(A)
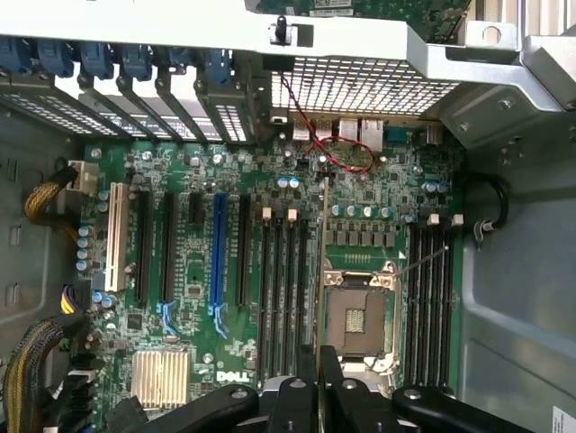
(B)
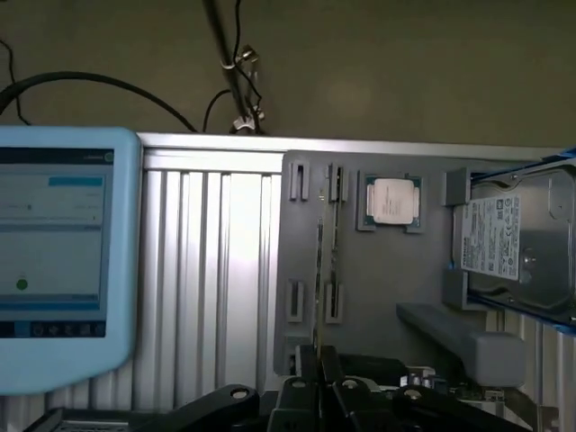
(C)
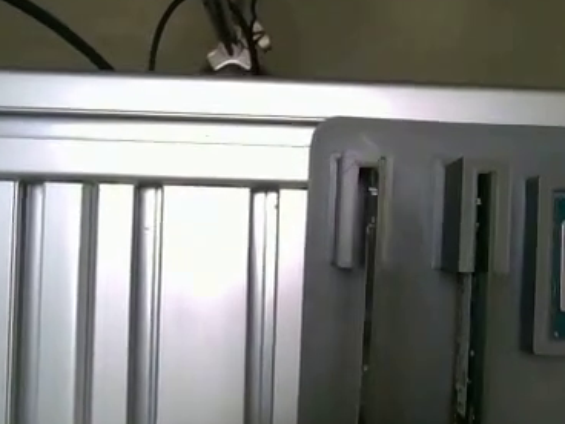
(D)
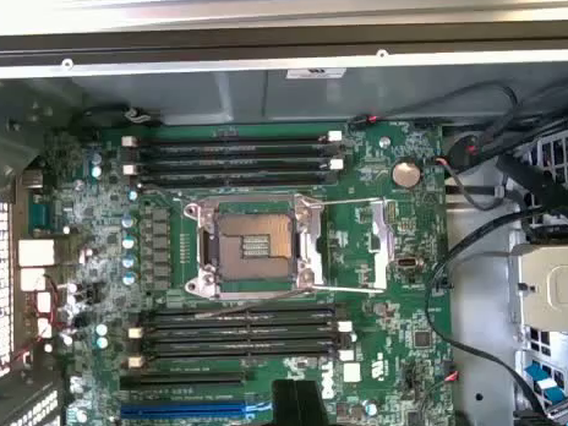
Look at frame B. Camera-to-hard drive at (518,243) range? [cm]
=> 24.7 cm
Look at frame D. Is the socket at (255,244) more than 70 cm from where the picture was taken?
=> nope
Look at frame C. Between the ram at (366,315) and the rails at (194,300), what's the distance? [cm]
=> 5.9 cm
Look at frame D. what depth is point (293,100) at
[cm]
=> 30.8 cm
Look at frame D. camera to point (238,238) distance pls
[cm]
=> 35.4 cm
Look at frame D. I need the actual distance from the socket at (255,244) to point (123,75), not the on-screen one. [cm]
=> 17.7 cm
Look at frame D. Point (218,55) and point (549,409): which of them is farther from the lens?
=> point (549,409)
